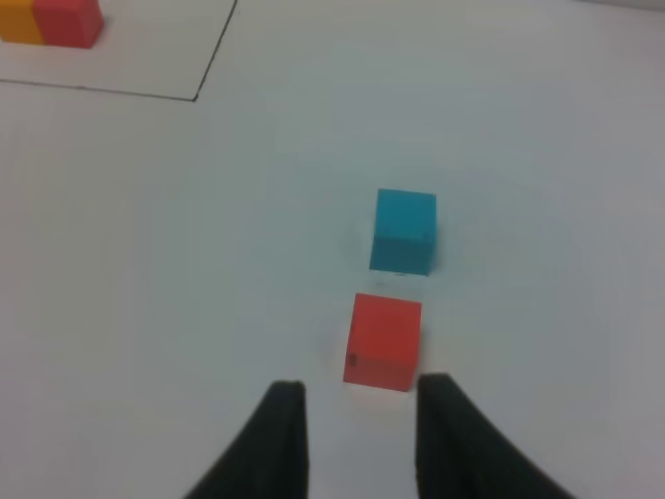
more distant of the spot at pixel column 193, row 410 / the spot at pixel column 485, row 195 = spot at pixel column 485, row 195
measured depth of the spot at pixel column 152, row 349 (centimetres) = 38.3
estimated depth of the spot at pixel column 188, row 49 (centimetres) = 57.7
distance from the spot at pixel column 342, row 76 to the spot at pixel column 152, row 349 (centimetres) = 30.4
